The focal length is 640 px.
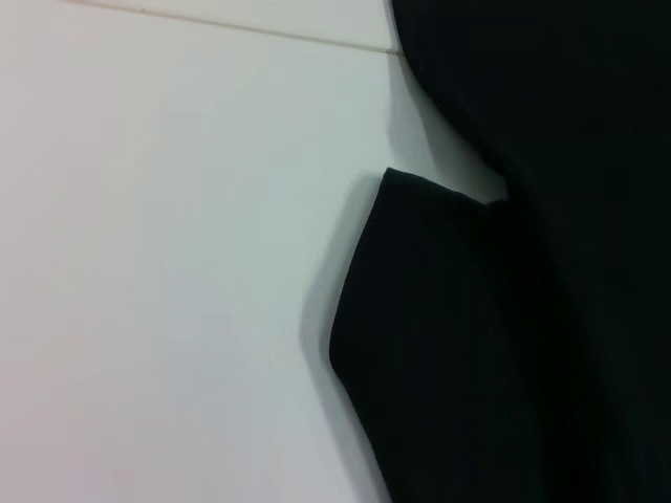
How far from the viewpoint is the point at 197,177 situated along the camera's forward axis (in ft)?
0.88

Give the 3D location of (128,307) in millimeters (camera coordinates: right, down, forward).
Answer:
(-71, 19, 229)

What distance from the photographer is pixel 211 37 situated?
0.32 m

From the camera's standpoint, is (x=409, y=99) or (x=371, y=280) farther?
(x=409, y=99)

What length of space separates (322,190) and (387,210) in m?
0.03

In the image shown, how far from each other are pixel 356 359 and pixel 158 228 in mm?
92

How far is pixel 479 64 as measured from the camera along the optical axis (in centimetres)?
34.9

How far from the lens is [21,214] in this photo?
23.9 cm

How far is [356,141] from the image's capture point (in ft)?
1.00

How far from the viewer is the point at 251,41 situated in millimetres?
328

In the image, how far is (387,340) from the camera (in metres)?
0.24

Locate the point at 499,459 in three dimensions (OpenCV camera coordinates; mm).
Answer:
(61, 73, 228)

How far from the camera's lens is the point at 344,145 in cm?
30.1

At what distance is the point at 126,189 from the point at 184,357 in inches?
3.04

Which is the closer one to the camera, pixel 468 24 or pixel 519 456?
pixel 519 456

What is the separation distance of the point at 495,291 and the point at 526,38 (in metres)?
0.17

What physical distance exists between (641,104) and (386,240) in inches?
7.47

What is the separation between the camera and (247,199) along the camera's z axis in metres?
0.27

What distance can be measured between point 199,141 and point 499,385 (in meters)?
0.16

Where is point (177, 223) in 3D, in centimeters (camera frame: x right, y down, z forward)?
(-6.0, -1.3, 25.4)

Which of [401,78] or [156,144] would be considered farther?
[401,78]
